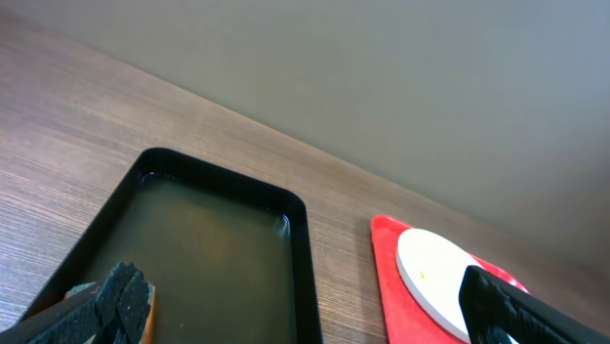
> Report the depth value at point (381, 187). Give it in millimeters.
619 mm.
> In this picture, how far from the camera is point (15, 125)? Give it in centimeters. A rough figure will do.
32 cm.
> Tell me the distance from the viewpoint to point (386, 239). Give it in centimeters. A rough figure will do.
46 cm.
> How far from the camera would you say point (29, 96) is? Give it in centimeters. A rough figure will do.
37 cm.
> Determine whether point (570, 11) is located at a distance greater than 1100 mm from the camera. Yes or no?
No.
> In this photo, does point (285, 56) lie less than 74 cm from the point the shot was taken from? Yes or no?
Yes.
